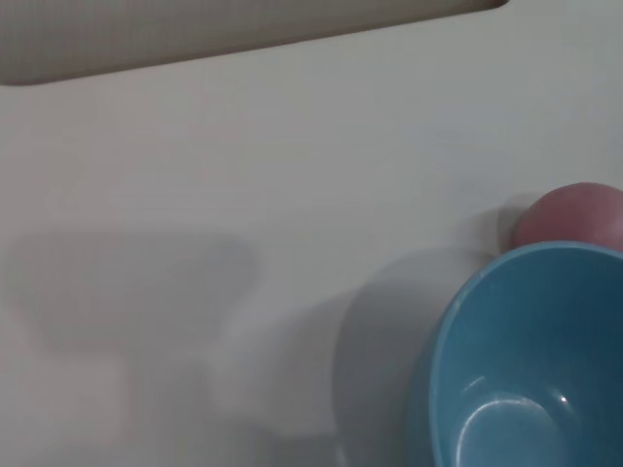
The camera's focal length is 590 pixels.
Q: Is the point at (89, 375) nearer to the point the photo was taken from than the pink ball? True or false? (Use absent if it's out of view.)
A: true
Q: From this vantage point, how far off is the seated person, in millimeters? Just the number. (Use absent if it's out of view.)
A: absent
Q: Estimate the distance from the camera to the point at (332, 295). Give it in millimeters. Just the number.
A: 279
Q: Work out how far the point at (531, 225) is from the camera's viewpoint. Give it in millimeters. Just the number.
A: 294
